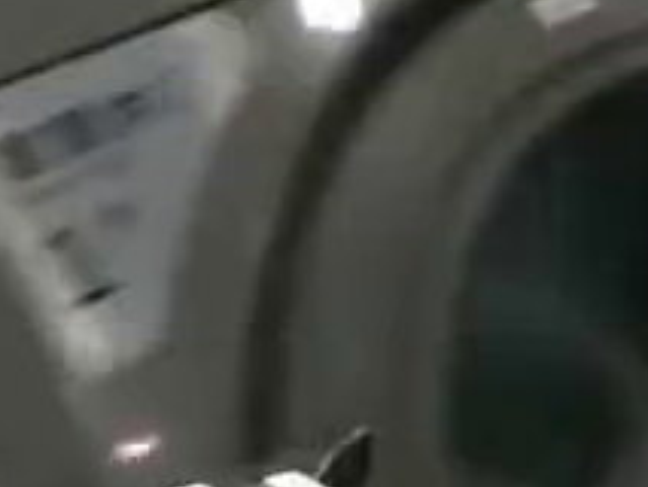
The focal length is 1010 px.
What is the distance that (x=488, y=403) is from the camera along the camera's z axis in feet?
1.49

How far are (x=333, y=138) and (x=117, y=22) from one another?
10.2cm

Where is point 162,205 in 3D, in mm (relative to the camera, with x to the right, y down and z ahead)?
(-61, -16, 425)

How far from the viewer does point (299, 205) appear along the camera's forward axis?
438 millimetres

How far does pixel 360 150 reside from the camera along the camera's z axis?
0.46m

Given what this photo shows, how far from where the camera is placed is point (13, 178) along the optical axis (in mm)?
425

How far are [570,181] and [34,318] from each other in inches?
10.00

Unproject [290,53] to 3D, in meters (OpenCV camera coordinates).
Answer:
(-0.013, -0.085, 0.458)

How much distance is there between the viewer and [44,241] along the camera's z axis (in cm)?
41.6

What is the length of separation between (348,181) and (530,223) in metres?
0.10

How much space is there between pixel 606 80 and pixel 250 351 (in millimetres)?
241

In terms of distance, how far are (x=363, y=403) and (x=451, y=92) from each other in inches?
6.19

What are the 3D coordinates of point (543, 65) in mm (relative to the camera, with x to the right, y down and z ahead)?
(113, -92, 504)

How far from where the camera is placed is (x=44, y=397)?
1.314 feet

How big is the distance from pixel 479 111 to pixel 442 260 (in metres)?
0.08

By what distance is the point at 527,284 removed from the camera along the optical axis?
47.9 cm

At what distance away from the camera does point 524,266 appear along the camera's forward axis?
18.89 inches

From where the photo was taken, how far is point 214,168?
43.2 centimetres
